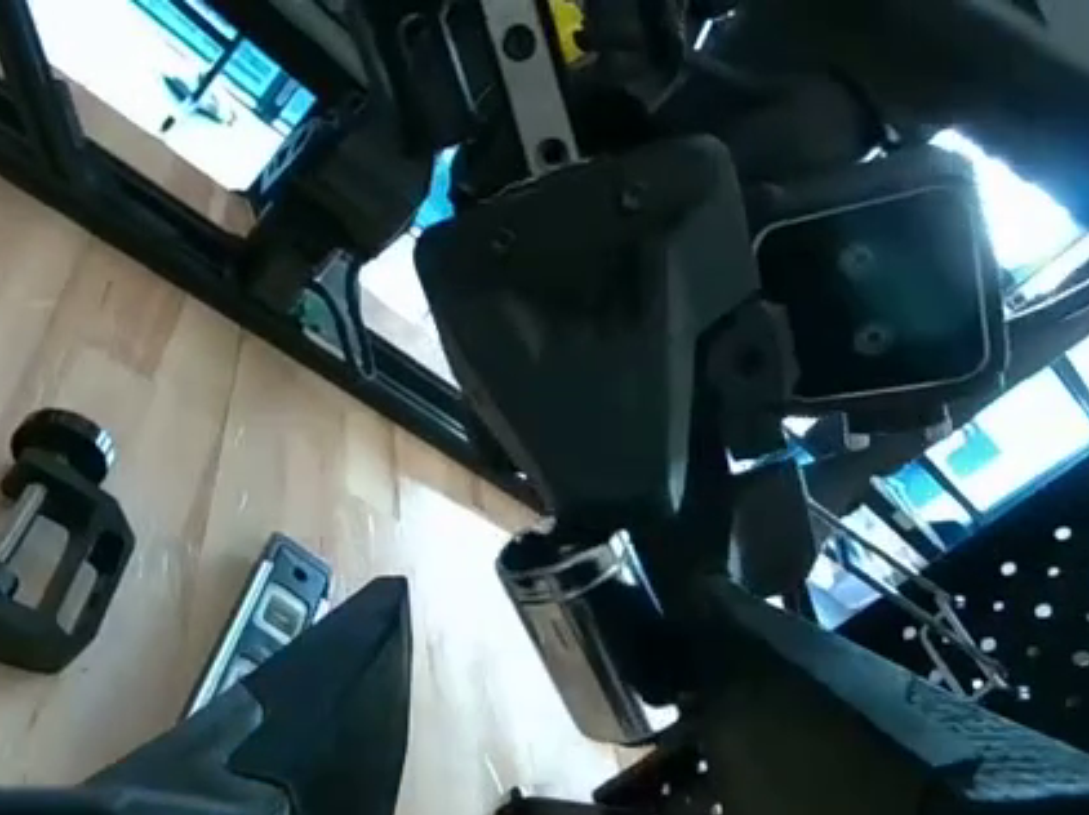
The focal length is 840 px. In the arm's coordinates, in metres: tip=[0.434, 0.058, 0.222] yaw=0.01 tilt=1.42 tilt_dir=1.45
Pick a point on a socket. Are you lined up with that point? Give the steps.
Socket: at (574, 622)
Spot straight below the gripper: (553, 607)
Offset right in the picture: about 0.000 m
Offset up in the picture: about -0.004 m
Picture right, in the arm's axes = (cos(yaw), sin(yaw)) = (cos(0.01), sin(0.01)) = (1.000, 0.010)
Picture up, in the arm's axes = (-sin(yaw), cos(yaw)) = (-0.010, 1.000)
Move = offset right * picture right + offset up * picture up = 0.000 * (1.000, 0.010) + (-0.004) * (-0.010, 1.000) = (0.000, -0.004) m
Goal = tip + move = (0.434, 0.058) + (0.000, -0.004) = (0.434, 0.054) m
Distance to move = sqrt(0.000^2 + (-0.004)^2) = 0.004 m
Lined up (within 0.02 m)? 0.004 < 0.02, so yes
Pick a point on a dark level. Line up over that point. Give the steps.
Dark level: at (264, 612)
Spot straight below the gripper: (553, 607)
Offset right in the picture: about 0.043 m (measured in the arm's xy plane; from this camera angle, the point appears left of the landing spot)
Offset up in the picture: about 0.213 m
Picture right, in the arm's axes = (cos(yaw), sin(yaw)) = (cos(0.01), sin(0.01)) = (1.000, 0.010)
Picture up, in the arm's axes = (-sin(yaw), cos(yaw)) = (-0.010, 1.000)
Move = offset right * picture right + offset up * picture up = 0.043 * (1.000, 0.010) + 0.213 * (-0.010, 1.000) = (0.041, 0.213) m
Goal = tip + move = (0.434, 0.058) + (0.041, 0.213) = (0.475, 0.271) m
Distance to move = sqrt(0.041^2 + 0.213^2) = 0.217 m
Lined up before moving (within 0.02 m)? 0.217 >= 0.02, so no
